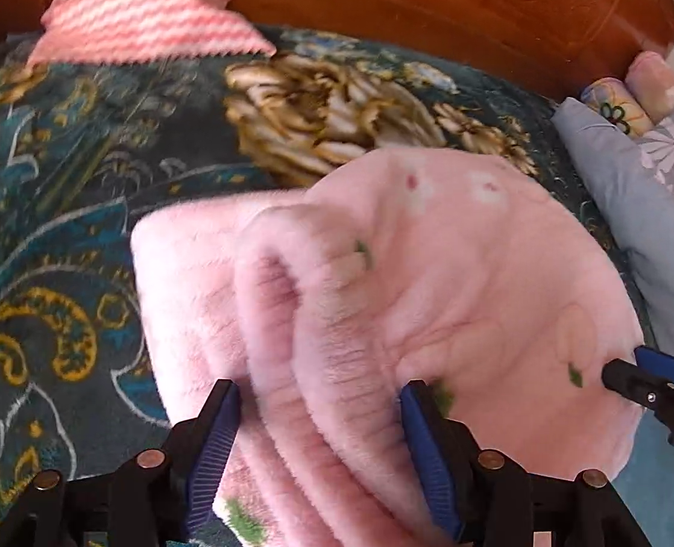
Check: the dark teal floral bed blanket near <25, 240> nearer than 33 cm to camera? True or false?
true
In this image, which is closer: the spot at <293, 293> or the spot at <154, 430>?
the spot at <293, 293>
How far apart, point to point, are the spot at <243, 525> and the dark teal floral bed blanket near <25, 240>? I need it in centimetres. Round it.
17 cm
